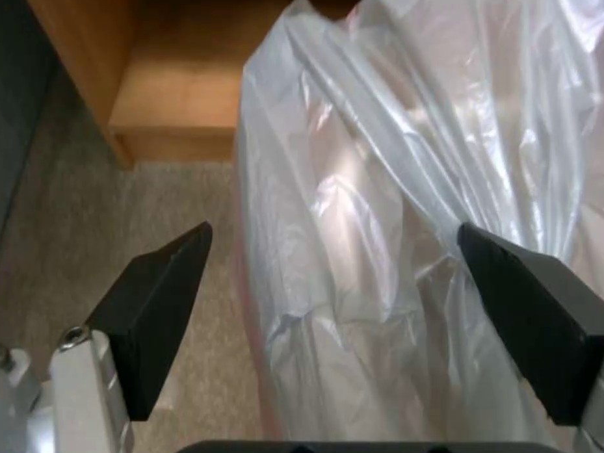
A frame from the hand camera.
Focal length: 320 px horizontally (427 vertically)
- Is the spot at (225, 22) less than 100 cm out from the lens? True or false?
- true
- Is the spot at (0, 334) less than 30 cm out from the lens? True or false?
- false
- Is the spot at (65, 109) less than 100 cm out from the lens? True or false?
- true
